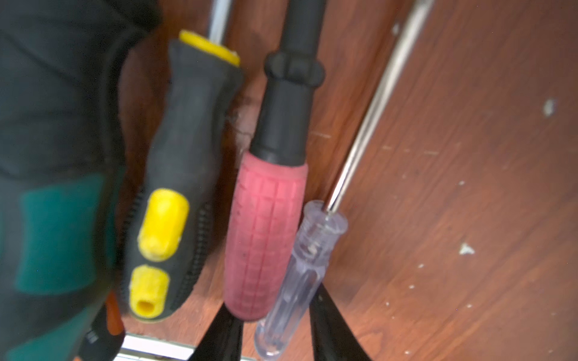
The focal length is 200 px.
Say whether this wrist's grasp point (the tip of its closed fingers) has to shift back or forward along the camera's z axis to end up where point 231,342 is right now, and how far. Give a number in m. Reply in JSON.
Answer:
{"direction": "back", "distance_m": 0.033}

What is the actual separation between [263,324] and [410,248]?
0.231 ft

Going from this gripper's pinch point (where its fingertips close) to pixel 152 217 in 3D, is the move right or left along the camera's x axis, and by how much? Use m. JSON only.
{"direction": "left", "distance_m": 0.033}

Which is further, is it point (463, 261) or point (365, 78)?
point (463, 261)

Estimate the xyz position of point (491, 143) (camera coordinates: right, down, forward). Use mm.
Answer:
(73, -10, 70)

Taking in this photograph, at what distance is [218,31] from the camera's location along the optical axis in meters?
0.051

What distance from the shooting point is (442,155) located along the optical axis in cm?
7.1

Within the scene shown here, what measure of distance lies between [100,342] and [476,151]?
0.160 m

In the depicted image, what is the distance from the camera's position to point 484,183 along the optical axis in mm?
75

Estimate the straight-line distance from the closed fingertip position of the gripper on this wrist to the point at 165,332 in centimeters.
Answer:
6.7

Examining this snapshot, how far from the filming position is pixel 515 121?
2.63 inches

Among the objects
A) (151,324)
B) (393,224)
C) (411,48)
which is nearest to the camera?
(411,48)

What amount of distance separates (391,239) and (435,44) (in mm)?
66

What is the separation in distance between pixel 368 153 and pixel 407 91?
0.021 meters

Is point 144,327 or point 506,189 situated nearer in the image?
point 506,189

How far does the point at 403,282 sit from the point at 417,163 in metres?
0.057

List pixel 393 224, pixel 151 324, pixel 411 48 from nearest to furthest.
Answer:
pixel 411 48
pixel 393 224
pixel 151 324

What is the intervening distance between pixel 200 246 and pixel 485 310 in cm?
14.3

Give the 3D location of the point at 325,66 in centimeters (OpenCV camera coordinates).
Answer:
(1.4, -3.0, 6.0)

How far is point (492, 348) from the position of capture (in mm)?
116

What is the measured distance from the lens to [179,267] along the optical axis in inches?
2.36

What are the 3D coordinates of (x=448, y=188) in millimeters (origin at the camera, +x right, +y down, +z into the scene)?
(64, 4, 76)

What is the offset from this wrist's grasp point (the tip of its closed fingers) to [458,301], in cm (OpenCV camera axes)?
(9.1, 0.8, 0.6)

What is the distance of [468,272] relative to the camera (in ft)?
0.305

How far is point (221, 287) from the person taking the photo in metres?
0.096

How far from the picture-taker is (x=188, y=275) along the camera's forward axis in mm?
64
